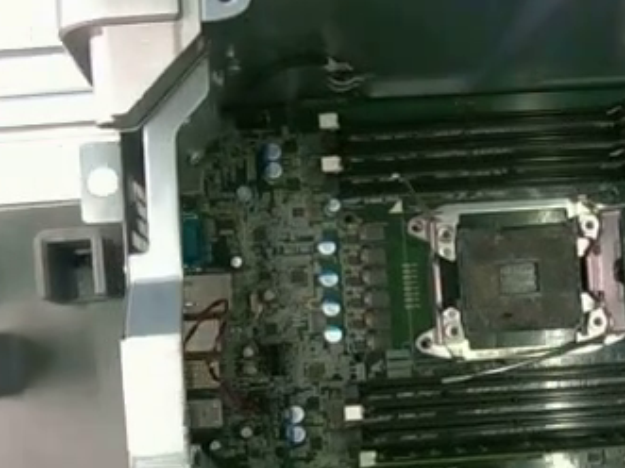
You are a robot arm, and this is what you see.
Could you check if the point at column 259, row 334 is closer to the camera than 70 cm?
yep
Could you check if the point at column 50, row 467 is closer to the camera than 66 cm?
yep
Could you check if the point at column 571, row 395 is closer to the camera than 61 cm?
yep
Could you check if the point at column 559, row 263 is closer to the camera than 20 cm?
nope
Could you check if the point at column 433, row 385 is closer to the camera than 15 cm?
nope
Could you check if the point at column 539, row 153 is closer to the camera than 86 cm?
yep
